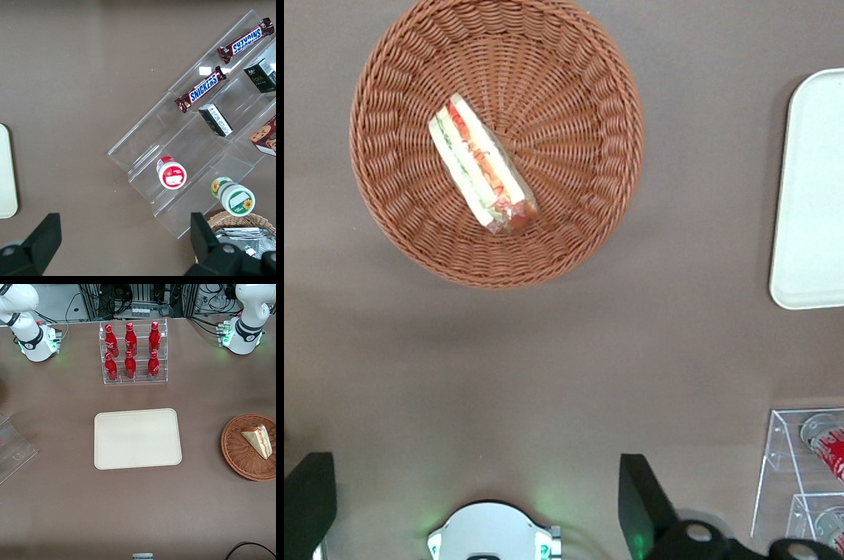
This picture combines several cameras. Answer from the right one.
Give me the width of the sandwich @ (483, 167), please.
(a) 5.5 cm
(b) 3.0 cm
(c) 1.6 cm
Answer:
(a)
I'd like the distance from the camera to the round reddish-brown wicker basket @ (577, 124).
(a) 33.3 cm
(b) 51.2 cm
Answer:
(b)
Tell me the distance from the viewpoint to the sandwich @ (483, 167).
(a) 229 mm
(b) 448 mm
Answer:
(b)
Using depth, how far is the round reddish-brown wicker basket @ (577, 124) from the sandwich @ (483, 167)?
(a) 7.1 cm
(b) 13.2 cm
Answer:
(b)
